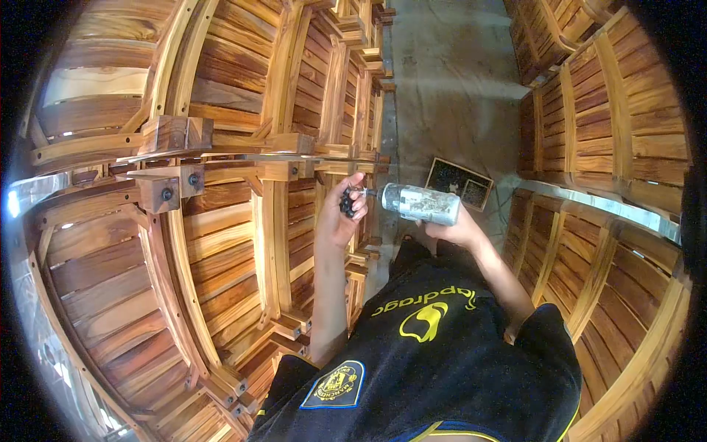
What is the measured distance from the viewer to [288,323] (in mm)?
607

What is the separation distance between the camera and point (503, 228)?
1.116 meters

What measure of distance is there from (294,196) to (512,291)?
2.119 feet

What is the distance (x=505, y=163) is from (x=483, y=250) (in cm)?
97.2

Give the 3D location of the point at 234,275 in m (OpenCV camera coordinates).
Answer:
(-0.301, 0.131, 0.495)

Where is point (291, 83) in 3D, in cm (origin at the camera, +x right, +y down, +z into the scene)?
(-16.2, -35.3, 47.5)

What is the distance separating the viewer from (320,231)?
377 millimetres

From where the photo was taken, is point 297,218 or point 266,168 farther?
point 297,218

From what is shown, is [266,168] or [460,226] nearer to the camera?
[460,226]

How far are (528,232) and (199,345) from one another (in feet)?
4.122

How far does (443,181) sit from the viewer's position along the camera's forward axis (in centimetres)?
117.9

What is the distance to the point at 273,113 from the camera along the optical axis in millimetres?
462

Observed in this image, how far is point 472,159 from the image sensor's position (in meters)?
1.080

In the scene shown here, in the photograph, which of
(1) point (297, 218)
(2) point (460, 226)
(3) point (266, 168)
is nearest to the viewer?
(2) point (460, 226)

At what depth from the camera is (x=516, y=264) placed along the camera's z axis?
0.886 m

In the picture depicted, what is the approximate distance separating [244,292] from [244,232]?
0.167 m

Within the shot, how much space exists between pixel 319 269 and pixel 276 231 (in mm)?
245

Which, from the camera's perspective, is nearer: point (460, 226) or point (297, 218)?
point (460, 226)

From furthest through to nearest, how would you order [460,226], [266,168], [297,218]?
[297,218] > [266,168] > [460,226]

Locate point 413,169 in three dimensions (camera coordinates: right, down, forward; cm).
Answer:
(33.1, -30.4, 122.6)

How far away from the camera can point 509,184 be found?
3.368ft

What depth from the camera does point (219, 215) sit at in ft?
1.417

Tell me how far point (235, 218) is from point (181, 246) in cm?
18.5
